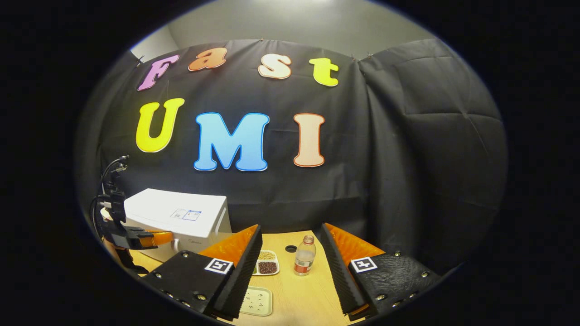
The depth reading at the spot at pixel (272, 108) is 611 millimeters.
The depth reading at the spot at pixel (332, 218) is 711 millimeters.
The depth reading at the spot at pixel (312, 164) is 685 millimeters.
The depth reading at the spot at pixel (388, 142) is 617 millimeters.
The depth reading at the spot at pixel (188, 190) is 531 millimeters.
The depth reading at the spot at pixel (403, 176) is 548 millimeters.
